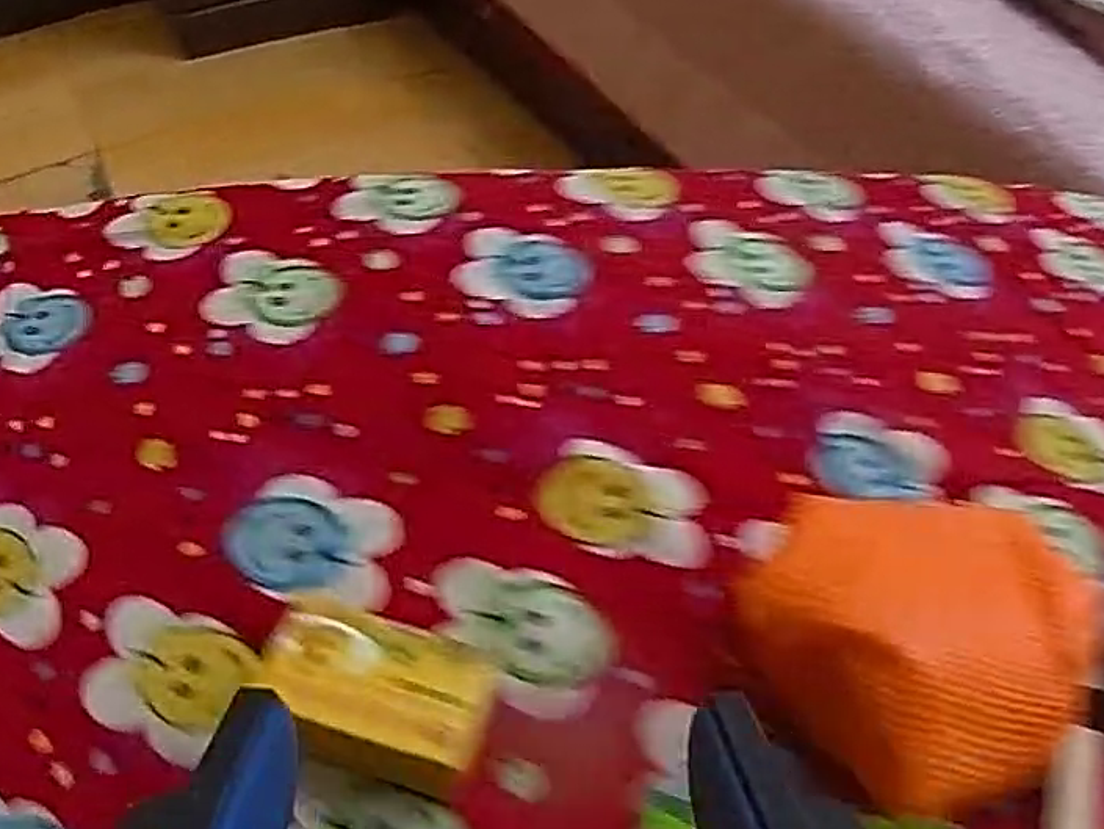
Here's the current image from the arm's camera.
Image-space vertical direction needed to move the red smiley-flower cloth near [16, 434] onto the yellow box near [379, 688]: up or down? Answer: Down
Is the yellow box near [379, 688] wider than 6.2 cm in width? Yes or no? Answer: No
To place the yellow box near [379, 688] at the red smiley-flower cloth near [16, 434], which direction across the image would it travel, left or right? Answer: Left
